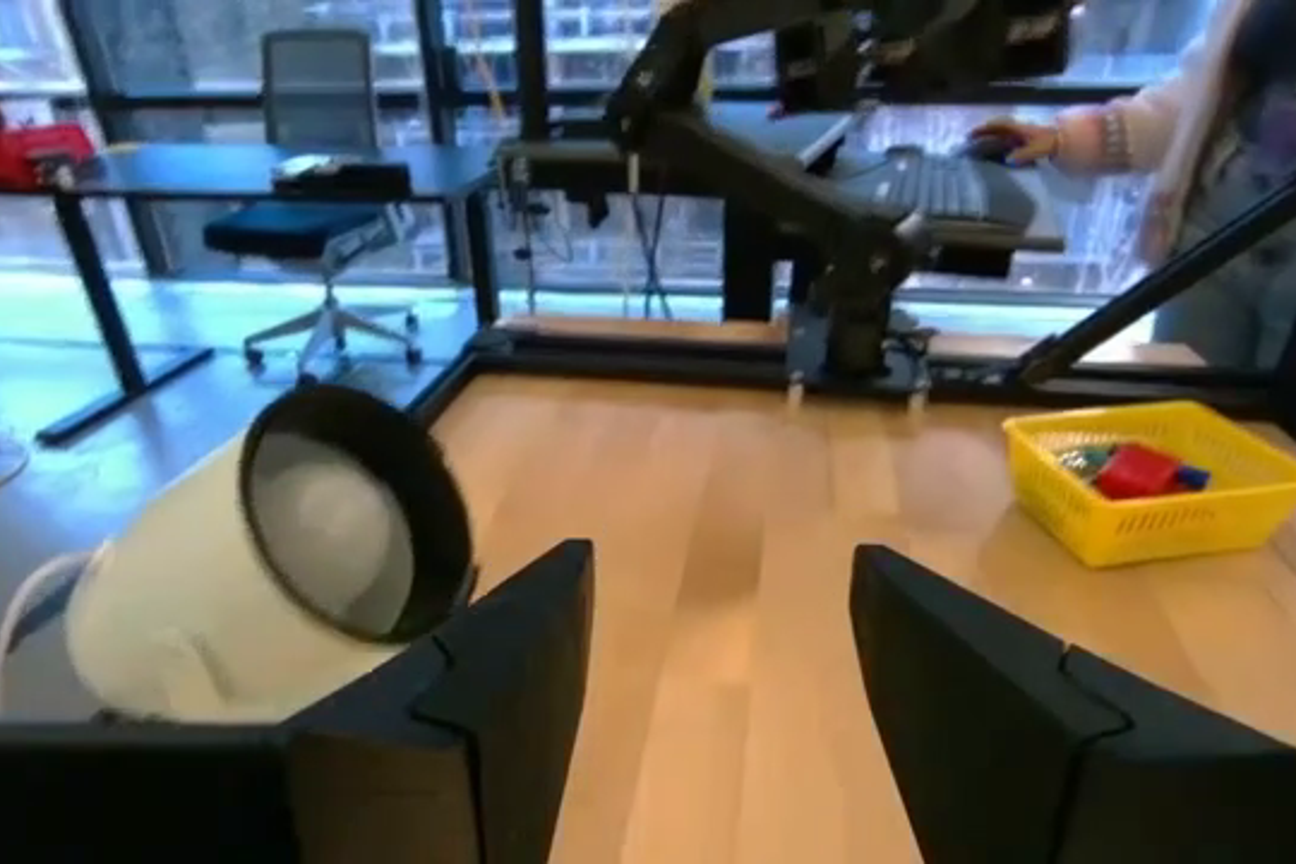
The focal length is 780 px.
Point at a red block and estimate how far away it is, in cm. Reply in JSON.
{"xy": [1138, 471], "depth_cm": 49.5}
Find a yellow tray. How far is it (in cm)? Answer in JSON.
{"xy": [1220, 519], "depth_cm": 47.3}
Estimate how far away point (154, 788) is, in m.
0.04
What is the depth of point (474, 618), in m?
0.08
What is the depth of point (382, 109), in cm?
336.4
